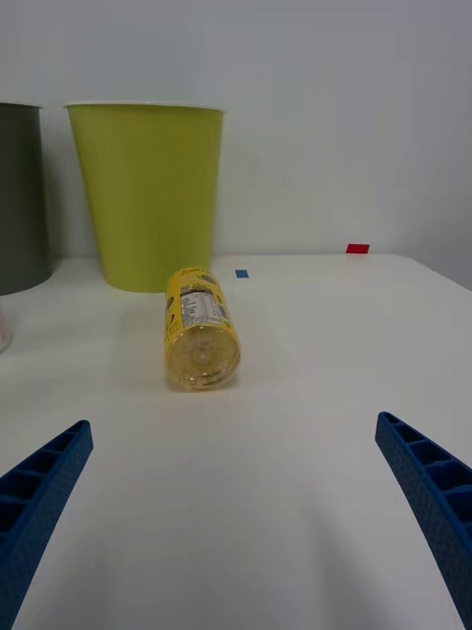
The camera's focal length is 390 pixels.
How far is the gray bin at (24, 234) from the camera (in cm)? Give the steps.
Physical span ≈ 22.8 cm
Opposite edges: (25, 105), (25, 288)
Span in pixels = 288 − 105 = 183 px
Distance = focal length × physical span ÷ span in pixels = 390 × 22.8 ÷ 183 = 48.6 cm
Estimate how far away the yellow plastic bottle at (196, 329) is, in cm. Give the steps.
Physical span ≈ 5.8 cm
Opposite edges: (165, 329), (234, 329)
Span in pixels = 234 − 165 = 69 px
Distance = focal length × physical span ÷ span in pixels = 390 × 5.8 ÷ 69 = 32.8 cm
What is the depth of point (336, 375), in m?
0.364
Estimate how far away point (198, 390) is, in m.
0.335
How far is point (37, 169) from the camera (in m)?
0.505
